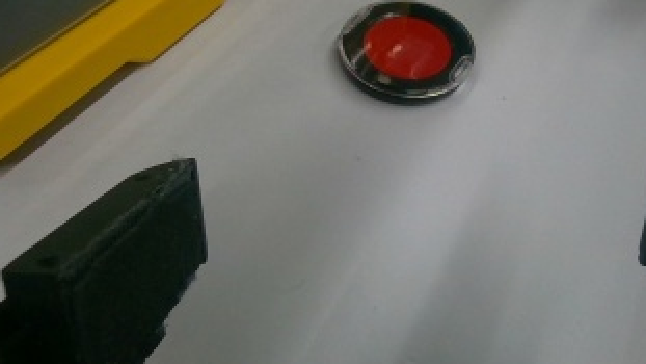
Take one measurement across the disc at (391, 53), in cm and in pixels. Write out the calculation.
True size ~ 6.1 cm
Edges: (339, 53), (474, 53)
Size in the image = 474 - 339 = 135 px
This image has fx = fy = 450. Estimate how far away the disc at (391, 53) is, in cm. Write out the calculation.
Distance from the camera = focal length * true size / size in the image = 450 * 6.1 / 135 = 20.3 cm
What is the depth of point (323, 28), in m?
0.219
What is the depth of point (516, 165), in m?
0.179
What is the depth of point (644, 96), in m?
0.207
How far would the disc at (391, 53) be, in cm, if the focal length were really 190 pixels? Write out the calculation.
Distance from the camera = focal length * true size / size in the image = 190 * 6.1 / 135 = 8.6 cm
